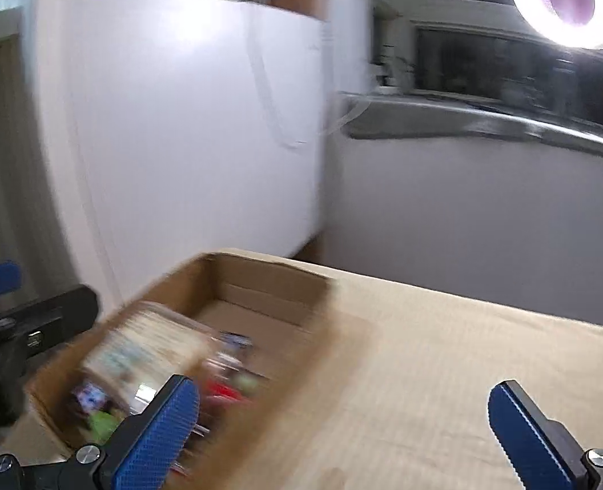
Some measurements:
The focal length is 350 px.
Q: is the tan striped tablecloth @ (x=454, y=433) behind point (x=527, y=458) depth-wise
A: Yes
